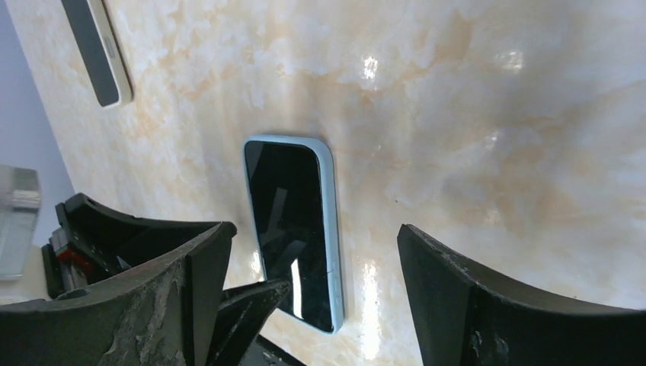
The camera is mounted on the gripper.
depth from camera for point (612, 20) 11.2 centimeters
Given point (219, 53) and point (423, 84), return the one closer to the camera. point (423, 84)
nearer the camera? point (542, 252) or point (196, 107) point (542, 252)
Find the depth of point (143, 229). 23.9 centimeters
